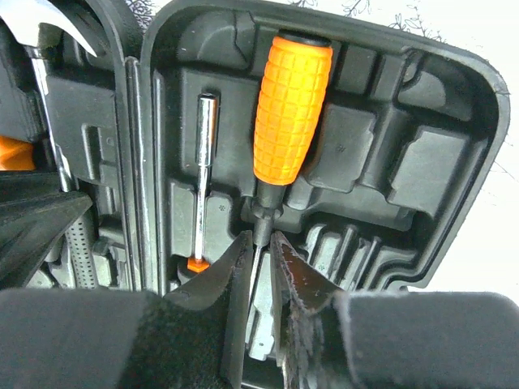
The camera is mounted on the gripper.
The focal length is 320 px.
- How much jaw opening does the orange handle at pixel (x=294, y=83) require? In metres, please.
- approx. 0.026 m
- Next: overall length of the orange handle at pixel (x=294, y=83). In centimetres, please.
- approx. 6.0 cm
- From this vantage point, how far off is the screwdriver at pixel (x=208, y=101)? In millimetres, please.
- approx. 144 mm
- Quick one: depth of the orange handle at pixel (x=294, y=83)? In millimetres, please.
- approx. 125 mm
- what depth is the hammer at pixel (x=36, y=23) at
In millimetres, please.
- approx. 136 mm
